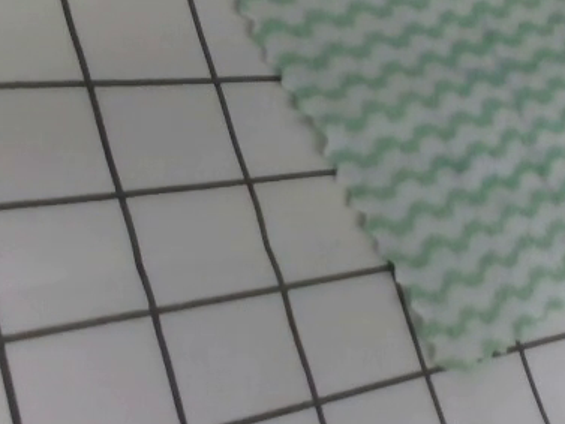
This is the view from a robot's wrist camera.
Between the point at (397, 376) and the point at (462, 62), which is further from where the shot was taken?
point at (462, 62)

What's the depth to the point at (385, 171)? [centimeters] Leave out the unit.
34.8

The point at (278, 303) is less than 10 centimeters from camera, true? (Y/N)
N.

The point at (450, 137) vs the point at (210, 358): is the first one nearer the camera? (Y/N)
N.

How much distance separates the camera from the point at (234, 423)? [centimeters] Leave out the unit.
27.8

I need the actual distance from the point at (210, 358) to the point at (450, 137), not the on-screen one. [centimeters] Leave out the unit.
14.9

